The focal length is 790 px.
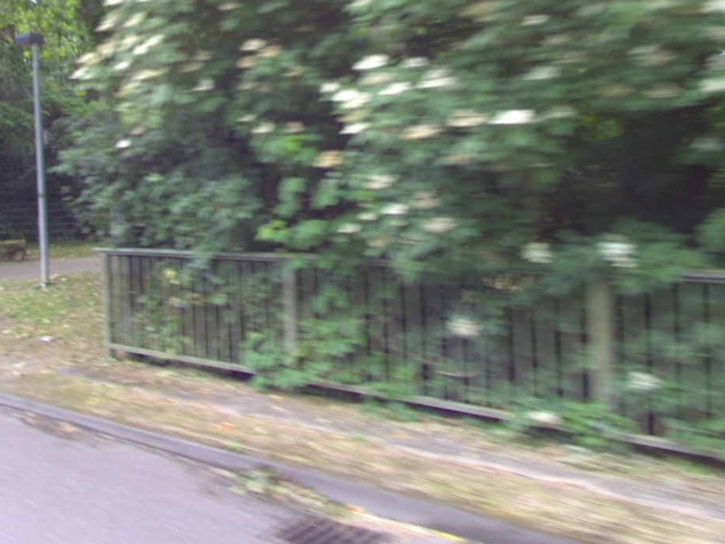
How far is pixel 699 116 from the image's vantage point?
5804mm

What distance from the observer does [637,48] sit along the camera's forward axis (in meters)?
4.12

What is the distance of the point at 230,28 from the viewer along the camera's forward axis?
522 centimetres

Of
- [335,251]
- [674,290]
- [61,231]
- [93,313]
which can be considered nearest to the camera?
[674,290]

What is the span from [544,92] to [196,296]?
310cm

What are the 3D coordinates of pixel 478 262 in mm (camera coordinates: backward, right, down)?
(-4690, 633, -58)

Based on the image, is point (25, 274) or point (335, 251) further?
point (25, 274)

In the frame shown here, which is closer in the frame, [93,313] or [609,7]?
[609,7]

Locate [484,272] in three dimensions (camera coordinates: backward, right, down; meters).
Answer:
(-4.77, 0.67, -0.01)

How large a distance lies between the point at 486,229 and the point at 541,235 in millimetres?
412

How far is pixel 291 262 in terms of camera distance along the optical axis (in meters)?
5.44

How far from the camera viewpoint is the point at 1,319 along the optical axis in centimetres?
918

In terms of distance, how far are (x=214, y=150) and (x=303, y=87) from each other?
1657 millimetres

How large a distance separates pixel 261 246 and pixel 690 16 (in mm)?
3304

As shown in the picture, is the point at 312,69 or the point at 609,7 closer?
the point at 609,7

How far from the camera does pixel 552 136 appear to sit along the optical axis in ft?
13.8

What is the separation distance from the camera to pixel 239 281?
5.95 metres

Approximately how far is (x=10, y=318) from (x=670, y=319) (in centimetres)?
755

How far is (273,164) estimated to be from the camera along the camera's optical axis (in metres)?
6.09

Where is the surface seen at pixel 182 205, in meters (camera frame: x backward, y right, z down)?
(-5.44, -1.27, -0.45)

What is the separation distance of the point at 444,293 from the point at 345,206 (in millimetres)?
1417

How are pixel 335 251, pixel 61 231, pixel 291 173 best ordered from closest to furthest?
pixel 335 251 → pixel 291 173 → pixel 61 231

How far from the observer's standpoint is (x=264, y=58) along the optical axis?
15.7 ft
